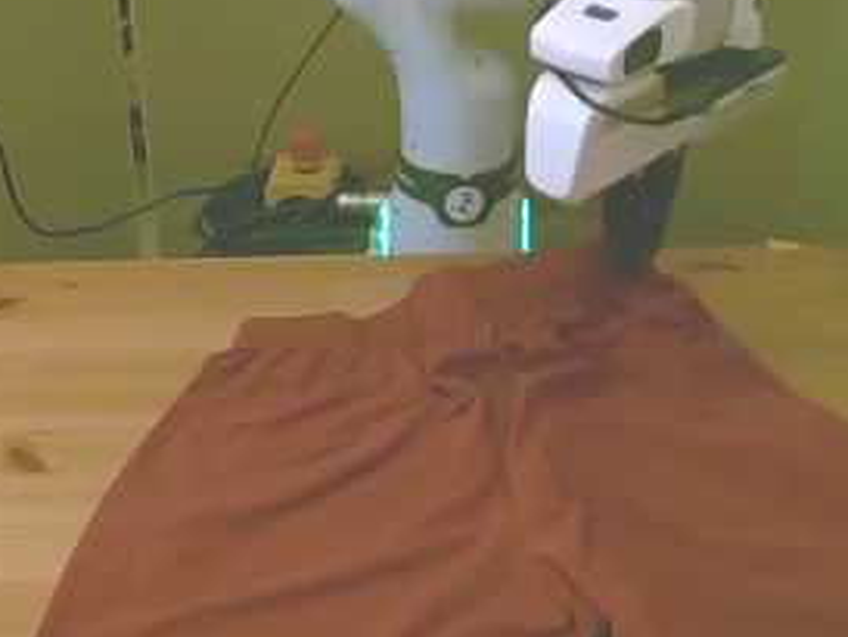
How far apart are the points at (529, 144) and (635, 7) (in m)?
0.098
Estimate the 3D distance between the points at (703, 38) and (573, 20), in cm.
7.7
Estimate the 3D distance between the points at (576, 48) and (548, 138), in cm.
5.6
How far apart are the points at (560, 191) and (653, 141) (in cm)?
8.3
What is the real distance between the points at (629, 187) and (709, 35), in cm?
11.6
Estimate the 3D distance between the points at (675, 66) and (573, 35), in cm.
7.5
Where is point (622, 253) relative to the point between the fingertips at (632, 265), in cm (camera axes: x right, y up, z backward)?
-1.1, 0.8, 1.5
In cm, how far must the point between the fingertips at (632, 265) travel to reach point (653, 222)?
4.0
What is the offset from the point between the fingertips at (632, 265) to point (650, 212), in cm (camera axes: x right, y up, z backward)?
0.4, 3.4, 3.0
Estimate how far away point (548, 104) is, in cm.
72.3
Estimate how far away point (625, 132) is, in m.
0.747
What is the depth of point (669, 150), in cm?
80.1
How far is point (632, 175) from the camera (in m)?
0.787
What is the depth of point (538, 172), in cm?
74.5
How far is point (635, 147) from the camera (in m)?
0.760
